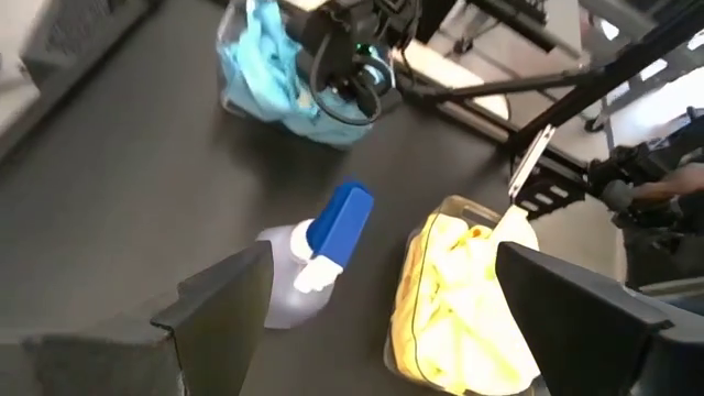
To line the hand up with the blue towel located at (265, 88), how far left or right, and how far up or down? No need to be exact.
Adjust 13 cm left and 4 cm up.
Align with the yellow cloth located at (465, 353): left or right?
Going by the photo, right.
Teleop check — nudging the hand 84 cm forward, would it still be short of the blue towel? Answer yes or no.
No
Work out whether, in its camera frame, the gripper shifts up or down to point straight at the yellow cloth.
It has to go down to point at the yellow cloth.
